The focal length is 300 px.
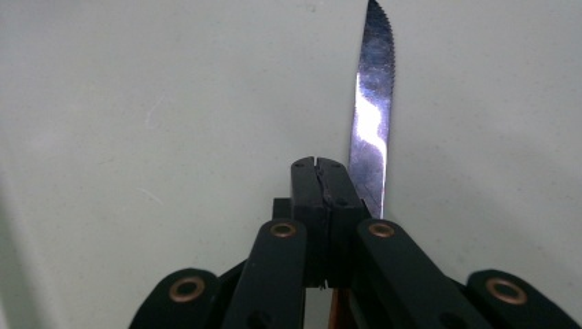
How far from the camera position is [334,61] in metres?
0.135

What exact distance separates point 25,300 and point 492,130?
0.637 ft

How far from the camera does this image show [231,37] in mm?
150

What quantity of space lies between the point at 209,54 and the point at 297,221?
109mm

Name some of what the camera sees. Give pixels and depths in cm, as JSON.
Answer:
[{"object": "blade", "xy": [374, 103], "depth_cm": 12.4}]

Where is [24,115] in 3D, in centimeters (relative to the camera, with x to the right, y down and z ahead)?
(-14.0, -2.5, 15.6)

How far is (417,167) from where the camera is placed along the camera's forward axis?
0.111 meters

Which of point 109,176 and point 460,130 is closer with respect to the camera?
point 460,130

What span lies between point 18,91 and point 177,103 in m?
0.099

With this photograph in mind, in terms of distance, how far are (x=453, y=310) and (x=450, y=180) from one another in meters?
0.070

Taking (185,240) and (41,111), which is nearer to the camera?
(185,240)

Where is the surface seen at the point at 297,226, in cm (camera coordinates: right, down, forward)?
(0.2, 1.5, 7.1)

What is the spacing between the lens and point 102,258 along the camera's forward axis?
12.2cm

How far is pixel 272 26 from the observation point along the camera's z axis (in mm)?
149

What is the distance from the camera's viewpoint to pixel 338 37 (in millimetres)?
139

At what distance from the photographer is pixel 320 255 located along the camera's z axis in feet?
0.256

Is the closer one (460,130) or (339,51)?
(460,130)

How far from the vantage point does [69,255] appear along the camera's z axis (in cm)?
12.5
